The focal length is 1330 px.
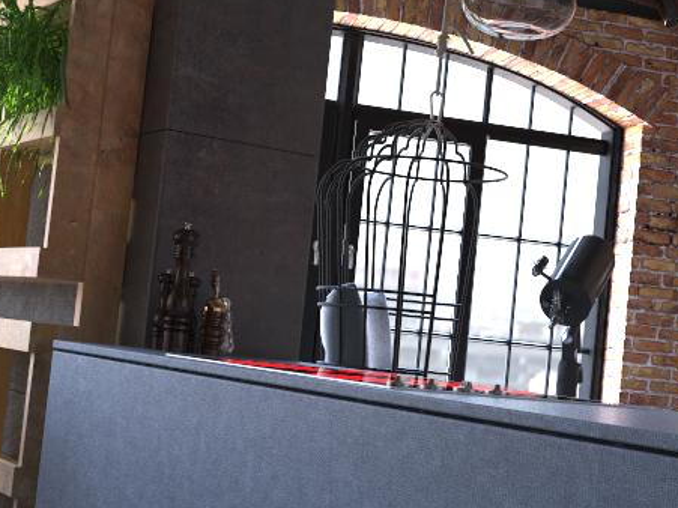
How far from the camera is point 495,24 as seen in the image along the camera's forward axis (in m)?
2.26

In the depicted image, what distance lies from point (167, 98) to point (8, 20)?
1.56 feet

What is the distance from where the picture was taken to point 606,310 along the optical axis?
6711mm

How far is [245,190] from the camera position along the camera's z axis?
10.4 feet

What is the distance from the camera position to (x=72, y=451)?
274 centimetres

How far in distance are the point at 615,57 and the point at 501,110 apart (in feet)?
126

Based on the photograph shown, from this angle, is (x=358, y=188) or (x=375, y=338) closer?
(x=375, y=338)

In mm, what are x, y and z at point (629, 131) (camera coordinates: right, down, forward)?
(1467, -619, 6712)

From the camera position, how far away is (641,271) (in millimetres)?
6543

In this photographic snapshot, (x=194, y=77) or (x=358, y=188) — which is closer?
(x=194, y=77)

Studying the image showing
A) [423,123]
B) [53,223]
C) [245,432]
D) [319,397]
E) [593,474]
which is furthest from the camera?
[423,123]

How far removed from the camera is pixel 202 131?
3098 mm

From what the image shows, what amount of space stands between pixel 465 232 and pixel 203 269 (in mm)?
3630

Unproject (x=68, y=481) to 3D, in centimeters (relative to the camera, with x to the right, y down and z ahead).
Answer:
(-55, 47, 274)

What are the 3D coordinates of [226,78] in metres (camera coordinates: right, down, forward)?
(-0.26, -0.41, 3.13)

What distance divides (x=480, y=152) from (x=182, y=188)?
147 inches

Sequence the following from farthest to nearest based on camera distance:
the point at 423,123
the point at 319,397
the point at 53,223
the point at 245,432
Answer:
1. the point at 423,123
2. the point at 53,223
3. the point at 245,432
4. the point at 319,397

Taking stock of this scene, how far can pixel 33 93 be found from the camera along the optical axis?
10.4ft

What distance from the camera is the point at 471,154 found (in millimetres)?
6621

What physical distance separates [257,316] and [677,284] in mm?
3857

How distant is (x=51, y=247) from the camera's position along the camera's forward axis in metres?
3.07

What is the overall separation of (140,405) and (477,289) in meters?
41.9

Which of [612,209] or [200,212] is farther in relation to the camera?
[612,209]
